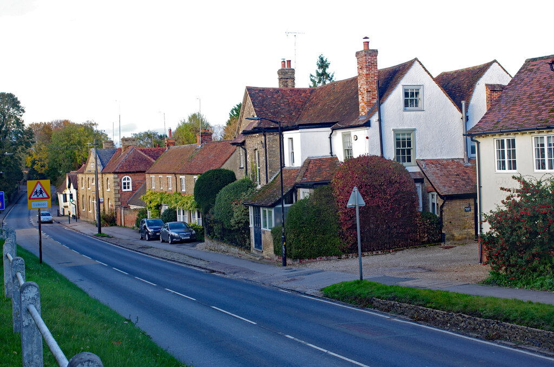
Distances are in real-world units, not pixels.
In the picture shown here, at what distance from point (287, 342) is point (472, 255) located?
14367 mm

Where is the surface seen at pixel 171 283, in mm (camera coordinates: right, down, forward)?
(-4447, 4241, 20578)

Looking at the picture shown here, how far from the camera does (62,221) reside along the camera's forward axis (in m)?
73.2

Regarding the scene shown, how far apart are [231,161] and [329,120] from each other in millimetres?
12052

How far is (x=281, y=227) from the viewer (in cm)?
2516

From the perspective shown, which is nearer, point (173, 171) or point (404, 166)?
point (404, 166)

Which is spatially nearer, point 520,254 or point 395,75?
point 520,254

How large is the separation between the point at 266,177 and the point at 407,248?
31.9ft

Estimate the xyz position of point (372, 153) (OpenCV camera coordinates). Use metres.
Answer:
(5.34, -1.65, 27.25)

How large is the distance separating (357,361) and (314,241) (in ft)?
47.3

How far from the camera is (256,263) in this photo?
84.9ft

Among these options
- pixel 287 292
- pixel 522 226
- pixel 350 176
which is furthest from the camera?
pixel 350 176

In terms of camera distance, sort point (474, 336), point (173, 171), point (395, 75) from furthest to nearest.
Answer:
point (173, 171) > point (395, 75) > point (474, 336)

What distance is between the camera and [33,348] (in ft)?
17.5

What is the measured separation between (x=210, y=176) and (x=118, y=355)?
2865 cm

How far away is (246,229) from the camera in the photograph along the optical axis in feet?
99.3

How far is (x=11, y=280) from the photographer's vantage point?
913 cm

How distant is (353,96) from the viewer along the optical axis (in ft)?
98.9

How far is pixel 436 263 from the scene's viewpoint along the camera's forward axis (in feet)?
69.1

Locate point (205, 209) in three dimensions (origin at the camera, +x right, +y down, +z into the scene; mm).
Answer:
(-5332, 1912, 36219)

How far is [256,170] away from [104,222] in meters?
34.7

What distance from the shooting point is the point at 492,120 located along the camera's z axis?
2116 centimetres

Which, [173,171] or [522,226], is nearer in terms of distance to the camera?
[522,226]
